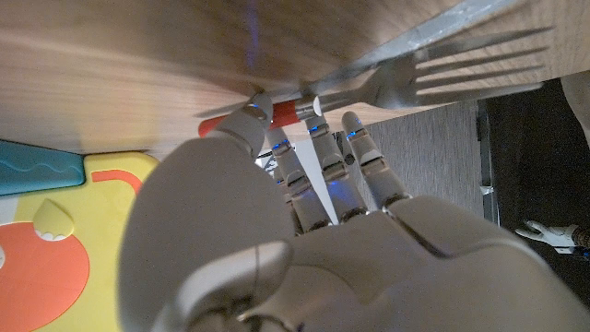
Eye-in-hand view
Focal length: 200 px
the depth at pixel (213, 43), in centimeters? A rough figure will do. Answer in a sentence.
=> Measured from the camera, pixel (213, 43) is 8 centimeters away.
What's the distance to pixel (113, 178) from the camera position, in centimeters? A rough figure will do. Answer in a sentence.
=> From the viewpoint of this photo, pixel (113, 178) is 29 centimeters away.
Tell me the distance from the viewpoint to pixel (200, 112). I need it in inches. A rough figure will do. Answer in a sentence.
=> Pixel (200, 112) has a depth from the camera of 6 inches.
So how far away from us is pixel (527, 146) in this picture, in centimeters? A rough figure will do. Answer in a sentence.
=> Pixel (527, 146) appears at a camera distance of 108 centimeters.
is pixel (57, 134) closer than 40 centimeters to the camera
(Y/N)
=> Y
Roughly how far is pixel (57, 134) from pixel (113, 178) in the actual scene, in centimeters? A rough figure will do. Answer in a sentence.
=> From pixel (57, 134) to pixel (113, 178) it is 14 centimeters.
